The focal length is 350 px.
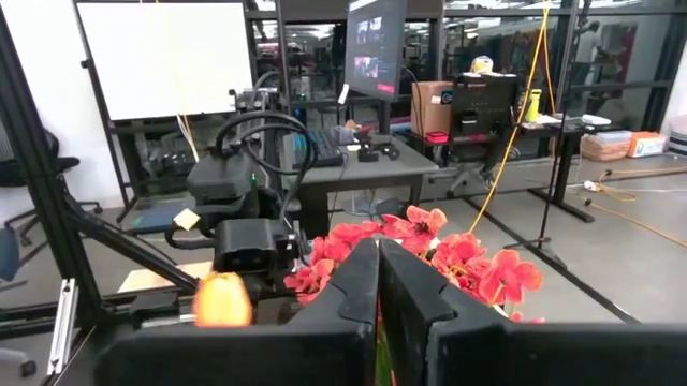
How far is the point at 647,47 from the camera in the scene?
409.6 cm

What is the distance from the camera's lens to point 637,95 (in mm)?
4292

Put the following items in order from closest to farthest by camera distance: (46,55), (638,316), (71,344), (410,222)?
(410,222)
(71,344)
(638,316)
(46,55)

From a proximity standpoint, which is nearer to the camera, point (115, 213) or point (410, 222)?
point (410, 222)

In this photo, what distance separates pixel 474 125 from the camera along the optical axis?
248.9cm

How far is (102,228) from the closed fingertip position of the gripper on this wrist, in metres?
0.685

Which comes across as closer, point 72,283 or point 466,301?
point 466,301

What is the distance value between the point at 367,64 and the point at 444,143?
1.521 meters

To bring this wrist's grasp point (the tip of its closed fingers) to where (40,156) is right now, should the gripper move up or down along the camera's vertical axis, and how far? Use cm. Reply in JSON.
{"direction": "up", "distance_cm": 7.8}

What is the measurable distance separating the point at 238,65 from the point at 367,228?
3129 mm

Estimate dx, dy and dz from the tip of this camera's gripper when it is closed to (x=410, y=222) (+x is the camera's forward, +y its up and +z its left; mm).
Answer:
(134, -2, -32)

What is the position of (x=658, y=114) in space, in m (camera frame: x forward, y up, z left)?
(4.342, 0.998, -3.882)

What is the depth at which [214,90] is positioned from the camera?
304.7 cm

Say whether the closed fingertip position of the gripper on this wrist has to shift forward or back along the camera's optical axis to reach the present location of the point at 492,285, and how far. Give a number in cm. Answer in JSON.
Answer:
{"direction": "forward", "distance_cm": 12.9}

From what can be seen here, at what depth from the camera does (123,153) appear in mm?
3215

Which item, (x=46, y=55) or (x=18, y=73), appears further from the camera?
(x=46, y=55)

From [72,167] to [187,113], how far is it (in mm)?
1176

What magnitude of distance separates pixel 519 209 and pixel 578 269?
98.1 centimetres

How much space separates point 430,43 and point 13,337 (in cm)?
353.7

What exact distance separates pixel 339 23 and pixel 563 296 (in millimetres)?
2906

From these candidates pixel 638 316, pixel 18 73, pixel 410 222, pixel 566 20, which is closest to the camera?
pixel 410 222

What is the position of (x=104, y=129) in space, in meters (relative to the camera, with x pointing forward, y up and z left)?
(3.023, 0.563, 2.150)

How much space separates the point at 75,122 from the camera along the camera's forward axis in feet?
9.798

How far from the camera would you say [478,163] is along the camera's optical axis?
3775mm

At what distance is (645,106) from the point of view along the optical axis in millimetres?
4376

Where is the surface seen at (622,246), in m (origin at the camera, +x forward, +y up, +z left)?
(2.531, -0.387, -1.996)

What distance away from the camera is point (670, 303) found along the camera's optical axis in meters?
1.941
